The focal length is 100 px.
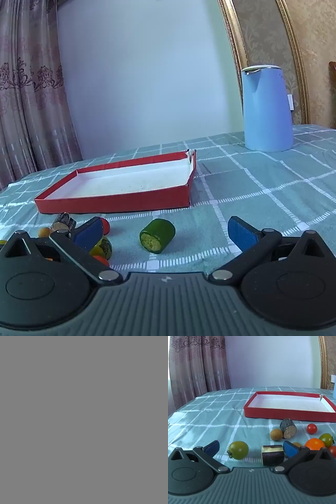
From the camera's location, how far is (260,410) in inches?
10.59

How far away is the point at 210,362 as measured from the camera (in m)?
0.866

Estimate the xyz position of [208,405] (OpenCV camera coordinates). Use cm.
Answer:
(-20.3, -6.7, 41.8)

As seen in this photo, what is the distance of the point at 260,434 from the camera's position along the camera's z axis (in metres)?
0.222

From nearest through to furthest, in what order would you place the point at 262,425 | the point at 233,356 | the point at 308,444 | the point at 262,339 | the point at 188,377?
the point at 308,444 < the point at 262,425 < the point at 188,377 < the point at 262,339 < the point at 233,356

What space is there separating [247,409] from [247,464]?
166mm

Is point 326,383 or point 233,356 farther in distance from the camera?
point 233,356

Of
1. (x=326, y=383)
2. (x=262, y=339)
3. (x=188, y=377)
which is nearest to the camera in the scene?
(x=188, y=377)

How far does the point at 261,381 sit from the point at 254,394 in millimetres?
861

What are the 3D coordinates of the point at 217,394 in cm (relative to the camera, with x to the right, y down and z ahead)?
(-23.7, -17.4, 60.9)

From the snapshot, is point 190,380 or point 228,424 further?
point 190,380

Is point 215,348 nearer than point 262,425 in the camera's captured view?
No

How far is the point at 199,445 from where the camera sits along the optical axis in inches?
7.75

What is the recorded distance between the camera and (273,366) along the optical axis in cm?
100.8

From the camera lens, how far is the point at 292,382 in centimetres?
102.2

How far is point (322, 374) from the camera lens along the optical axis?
0.733m

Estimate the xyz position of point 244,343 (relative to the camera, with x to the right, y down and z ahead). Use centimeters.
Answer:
(-10.3, -98.5, 95.0)

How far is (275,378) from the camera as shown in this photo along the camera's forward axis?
1.076 m

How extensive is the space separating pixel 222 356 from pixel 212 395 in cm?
91.1

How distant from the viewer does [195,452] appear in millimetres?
79

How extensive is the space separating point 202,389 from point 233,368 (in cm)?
57.7

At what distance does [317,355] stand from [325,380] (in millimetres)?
311

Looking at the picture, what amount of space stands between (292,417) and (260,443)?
12.5cm
